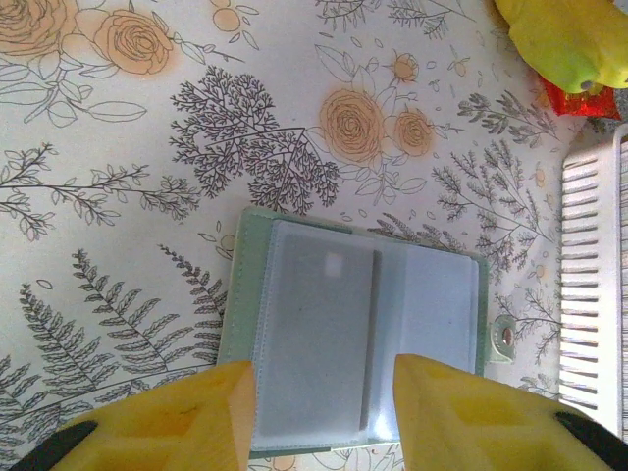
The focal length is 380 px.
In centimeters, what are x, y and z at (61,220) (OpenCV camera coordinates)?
(-9.4, -0.6, 13.9)

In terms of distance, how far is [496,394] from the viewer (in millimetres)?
70

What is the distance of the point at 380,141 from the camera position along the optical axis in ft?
0.688

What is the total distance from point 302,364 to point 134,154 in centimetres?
11.2

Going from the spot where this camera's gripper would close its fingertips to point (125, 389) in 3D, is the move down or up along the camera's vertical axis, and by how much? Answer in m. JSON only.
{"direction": "down", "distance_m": 0.024}

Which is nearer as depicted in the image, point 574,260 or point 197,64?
point 197,64

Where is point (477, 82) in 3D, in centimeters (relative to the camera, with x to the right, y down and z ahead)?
(10.6, -10.2, 25.2)

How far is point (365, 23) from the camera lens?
212mm

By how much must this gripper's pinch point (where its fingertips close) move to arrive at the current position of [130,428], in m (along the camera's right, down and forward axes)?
(-0.033, -0.002, -0.029)

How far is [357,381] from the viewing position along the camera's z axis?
0.586 feet

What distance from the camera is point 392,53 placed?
0.219 meters

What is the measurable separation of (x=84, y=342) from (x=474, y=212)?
0.713 feet

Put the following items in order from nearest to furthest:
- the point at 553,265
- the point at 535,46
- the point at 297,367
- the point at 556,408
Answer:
the point at 556,408 → the point at 297,367 → the point at 535,46 → the point at 553,265

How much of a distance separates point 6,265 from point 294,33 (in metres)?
0.159

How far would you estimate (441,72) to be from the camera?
9.32 inches

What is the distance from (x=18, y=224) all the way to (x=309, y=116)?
0.129m

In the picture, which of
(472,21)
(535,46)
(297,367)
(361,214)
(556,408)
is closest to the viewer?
(556,408)

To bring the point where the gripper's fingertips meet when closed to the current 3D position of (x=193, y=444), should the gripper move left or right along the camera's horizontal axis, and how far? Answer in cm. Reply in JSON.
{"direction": "left", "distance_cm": 2.1}

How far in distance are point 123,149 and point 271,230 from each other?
0.067 metres

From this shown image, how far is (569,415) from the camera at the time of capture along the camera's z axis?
0.062m

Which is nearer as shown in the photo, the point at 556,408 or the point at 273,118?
the point at 556,408

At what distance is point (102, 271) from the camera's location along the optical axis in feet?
0.470

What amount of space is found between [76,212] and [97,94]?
4.7 cm

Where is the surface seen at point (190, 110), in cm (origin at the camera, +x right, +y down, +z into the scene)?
(-5.4, -5.4, 16.3)

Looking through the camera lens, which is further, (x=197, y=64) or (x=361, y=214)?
(x=361, y=214)

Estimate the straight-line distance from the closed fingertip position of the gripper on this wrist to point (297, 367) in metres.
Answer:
0.077

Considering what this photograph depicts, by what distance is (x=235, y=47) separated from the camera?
0.575ft
